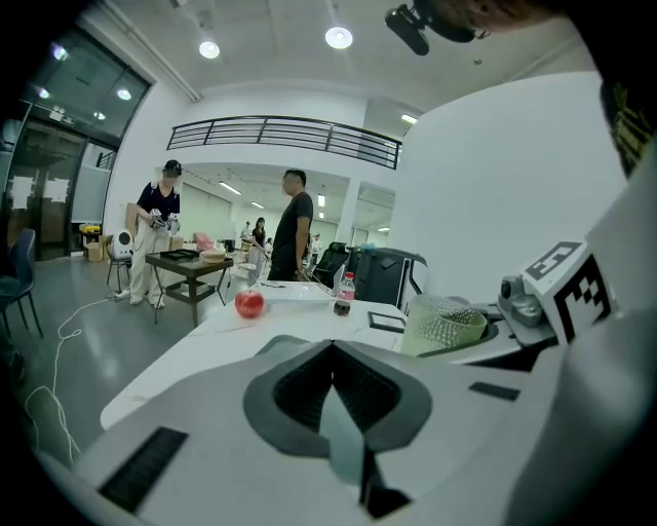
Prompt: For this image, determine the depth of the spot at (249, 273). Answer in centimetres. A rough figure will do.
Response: 356 centimetres

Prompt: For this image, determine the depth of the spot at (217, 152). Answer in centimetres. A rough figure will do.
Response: 264 centimetres

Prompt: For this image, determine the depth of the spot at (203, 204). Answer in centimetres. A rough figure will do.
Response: 504 centimetres

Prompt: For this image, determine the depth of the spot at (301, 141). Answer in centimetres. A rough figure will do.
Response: 275 centimetres

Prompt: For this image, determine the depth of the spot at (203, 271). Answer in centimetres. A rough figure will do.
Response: 101 centimetres

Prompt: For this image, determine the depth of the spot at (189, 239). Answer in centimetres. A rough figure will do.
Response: 477 centimetres

